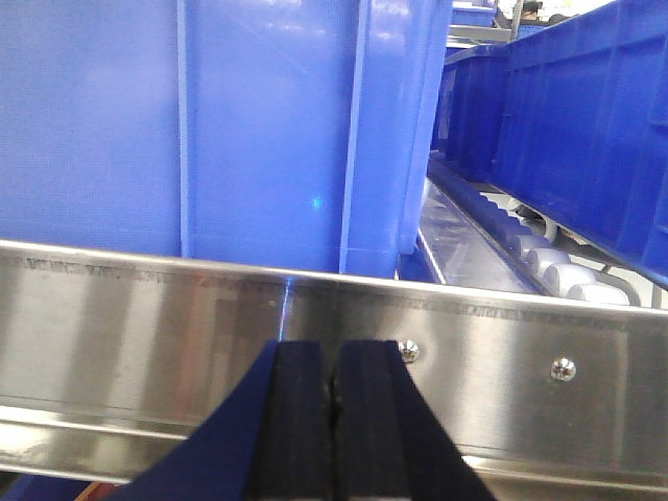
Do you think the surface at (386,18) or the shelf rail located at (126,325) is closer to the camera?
surface at (386,18)

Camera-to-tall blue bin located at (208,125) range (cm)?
20.4

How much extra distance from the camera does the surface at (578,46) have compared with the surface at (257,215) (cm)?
15.6

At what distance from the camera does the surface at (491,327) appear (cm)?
20.2

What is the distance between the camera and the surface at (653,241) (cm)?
27.7

